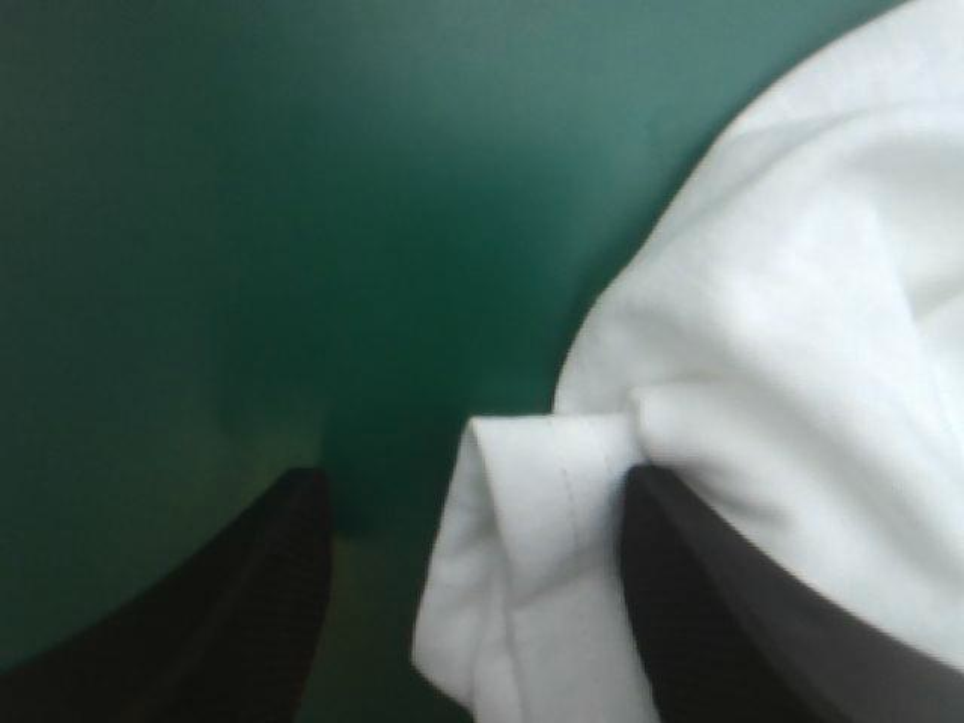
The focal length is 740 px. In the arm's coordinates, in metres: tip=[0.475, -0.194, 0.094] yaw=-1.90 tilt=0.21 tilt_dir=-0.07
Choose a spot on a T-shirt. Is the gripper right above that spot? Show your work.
T-shirt: at (529, 514)
Where the gripper would land: (485, 519)
Gap right in the picture: about 0.007 m
Gap up in the picture: about 0.002 m
Picture right, in the arm's axes = (cos(yaw), sin(yaw)) = (cos(-1.90), sin(-1.90)) = (-0.323, -0.946)
Picture up, in the arm's axes = (-sin(yaw), cos(yaw)) = (0.946, -0.323)
Move = gap right * picture right + gap up * picture up = 0.007 * (-0.323, -0.946) + 0.002 * (0.946, -0.323) = (0.000, -0.007) m
New position = tip + move = (0.475, -0.194) + (0.000, -0.007) = (0.475, -0.201) m
Distance to move = sqrt(0.000^2 + (-0.007)^2) = 0.007 m
Lined up (within 0.02 m)? 0.007 < 0.02, so yes
